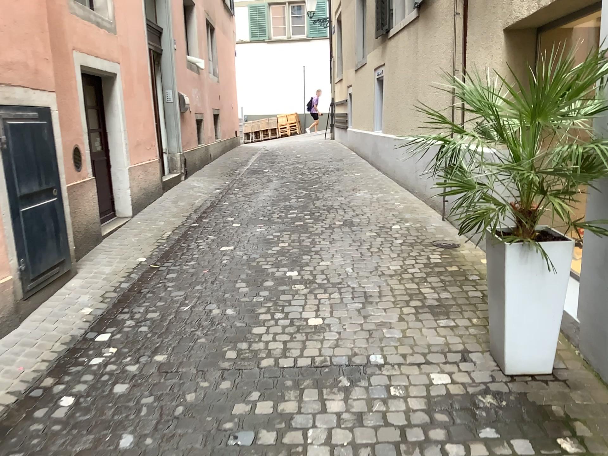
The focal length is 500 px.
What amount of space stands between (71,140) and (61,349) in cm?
189

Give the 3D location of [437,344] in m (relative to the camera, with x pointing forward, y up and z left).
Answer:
(2.89, -0.66, -0.79)

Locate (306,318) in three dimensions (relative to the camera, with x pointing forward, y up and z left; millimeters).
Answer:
(3289, -587, -49)

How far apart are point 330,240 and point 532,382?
8.86ft

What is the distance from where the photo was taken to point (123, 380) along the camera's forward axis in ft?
8.82

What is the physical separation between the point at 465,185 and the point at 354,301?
1.36 m

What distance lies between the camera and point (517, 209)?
7.15 ft

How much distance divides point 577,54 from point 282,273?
253 cm

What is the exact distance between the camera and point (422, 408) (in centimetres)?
232

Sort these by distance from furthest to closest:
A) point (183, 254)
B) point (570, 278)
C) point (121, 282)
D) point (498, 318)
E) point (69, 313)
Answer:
1. point (183, 254)
2. point (121, 282)
3. point (69, 313)
4. point (570, 278)
5. point (498, 318)

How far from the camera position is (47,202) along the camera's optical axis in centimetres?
365

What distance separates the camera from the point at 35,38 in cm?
355

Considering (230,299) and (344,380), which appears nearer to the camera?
(344,380)

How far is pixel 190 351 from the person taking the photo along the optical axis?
2.94 meters

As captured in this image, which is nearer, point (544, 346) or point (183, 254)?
point (544, 346)

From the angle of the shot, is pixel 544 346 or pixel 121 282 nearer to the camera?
pixel 544 346

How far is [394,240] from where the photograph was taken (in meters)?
4.89

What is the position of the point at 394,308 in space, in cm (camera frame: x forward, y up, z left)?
(337, -54, -64)

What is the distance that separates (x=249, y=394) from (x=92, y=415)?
746mm

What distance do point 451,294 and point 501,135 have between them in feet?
5.11

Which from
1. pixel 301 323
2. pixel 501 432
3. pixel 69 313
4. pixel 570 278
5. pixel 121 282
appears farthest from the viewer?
pixel 121 282

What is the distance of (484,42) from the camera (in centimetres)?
448

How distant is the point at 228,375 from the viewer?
2680 millimetres
